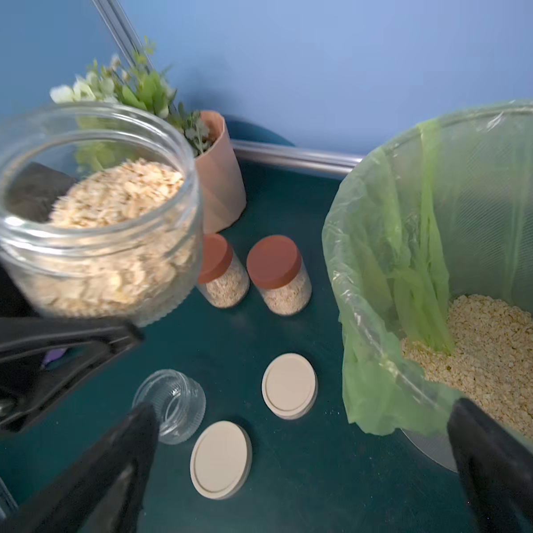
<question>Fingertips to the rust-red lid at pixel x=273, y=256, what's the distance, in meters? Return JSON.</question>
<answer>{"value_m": 0.361}</answer>
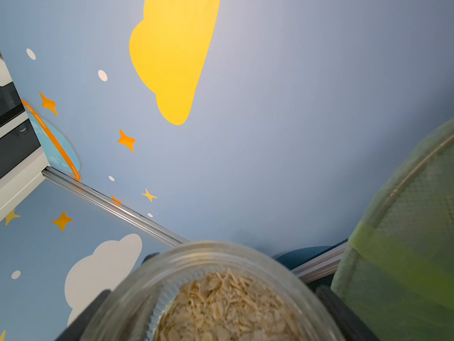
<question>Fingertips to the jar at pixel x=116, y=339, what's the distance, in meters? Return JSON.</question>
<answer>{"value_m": 0.036}</answer>
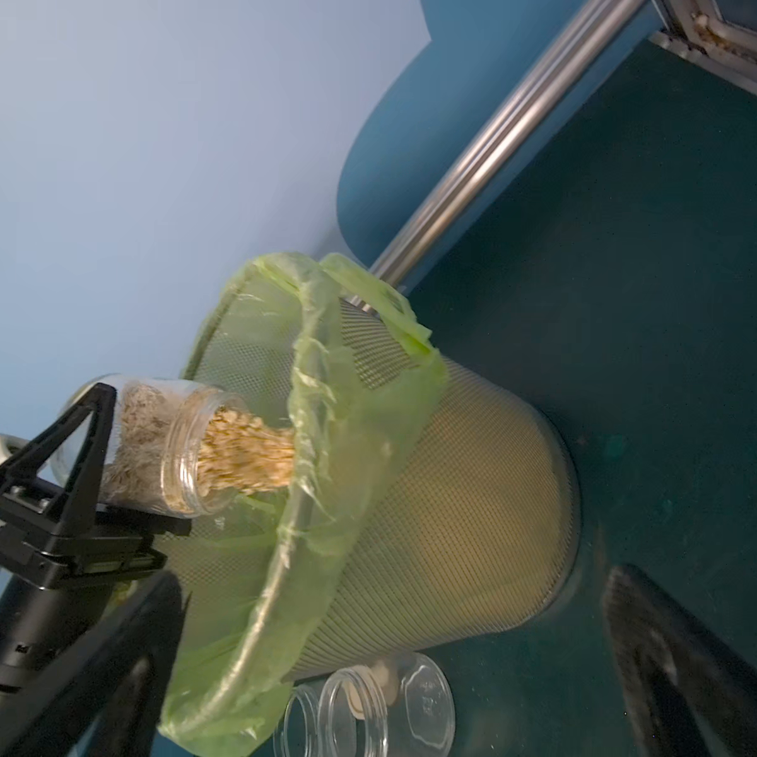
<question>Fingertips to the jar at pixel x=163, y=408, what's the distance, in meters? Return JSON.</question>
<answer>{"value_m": 0.228}</answer>
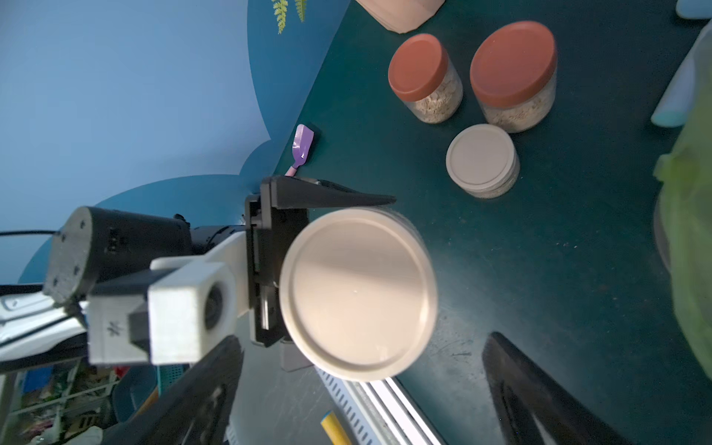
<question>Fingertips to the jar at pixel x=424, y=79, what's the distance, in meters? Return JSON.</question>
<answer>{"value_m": 0.326}</answer>
